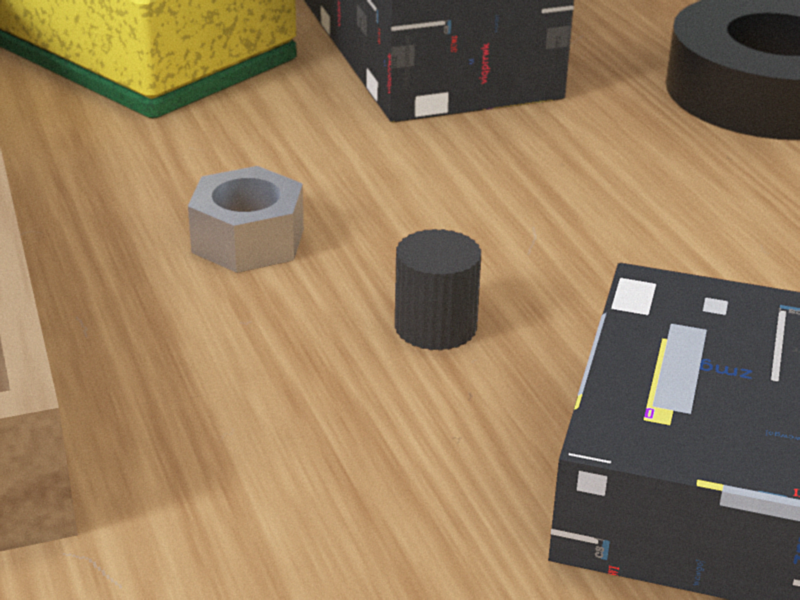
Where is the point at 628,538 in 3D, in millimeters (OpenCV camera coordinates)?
(41, 43, 254)

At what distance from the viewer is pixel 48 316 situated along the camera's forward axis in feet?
1.072

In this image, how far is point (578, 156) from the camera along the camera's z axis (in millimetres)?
396

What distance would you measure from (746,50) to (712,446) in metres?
0.193

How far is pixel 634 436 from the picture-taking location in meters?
0.253

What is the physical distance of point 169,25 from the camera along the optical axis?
1.308 ft

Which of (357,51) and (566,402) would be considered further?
(357,51)

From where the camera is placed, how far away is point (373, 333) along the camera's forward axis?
324 mm

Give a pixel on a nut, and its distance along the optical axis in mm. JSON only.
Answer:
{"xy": [246, 231], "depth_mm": 338}

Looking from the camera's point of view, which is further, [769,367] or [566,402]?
[566,402]

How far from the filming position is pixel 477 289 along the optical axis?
31.6 cm

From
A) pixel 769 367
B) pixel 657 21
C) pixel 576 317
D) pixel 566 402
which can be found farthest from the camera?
pixel 657 21

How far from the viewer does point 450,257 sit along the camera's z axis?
31.3cm

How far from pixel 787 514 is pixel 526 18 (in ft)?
0.667

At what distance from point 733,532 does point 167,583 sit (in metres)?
0.101

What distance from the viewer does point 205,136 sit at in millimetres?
402

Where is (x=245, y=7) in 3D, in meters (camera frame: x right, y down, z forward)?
(-0.046, -0.086, 0.419)

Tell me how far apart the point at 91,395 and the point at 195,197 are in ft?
0.212
